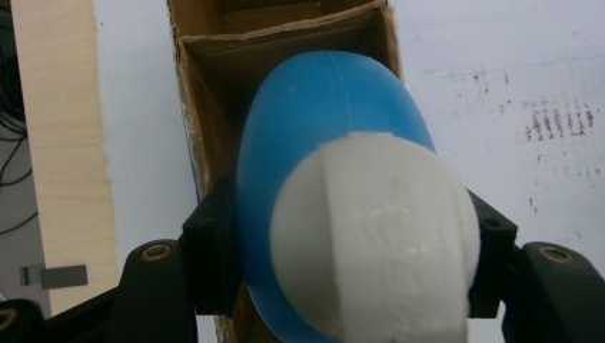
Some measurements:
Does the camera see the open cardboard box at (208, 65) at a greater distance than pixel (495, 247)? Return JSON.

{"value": true}

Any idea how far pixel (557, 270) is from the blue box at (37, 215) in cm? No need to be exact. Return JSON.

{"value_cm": null}

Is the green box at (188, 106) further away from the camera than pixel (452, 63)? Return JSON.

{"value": null}

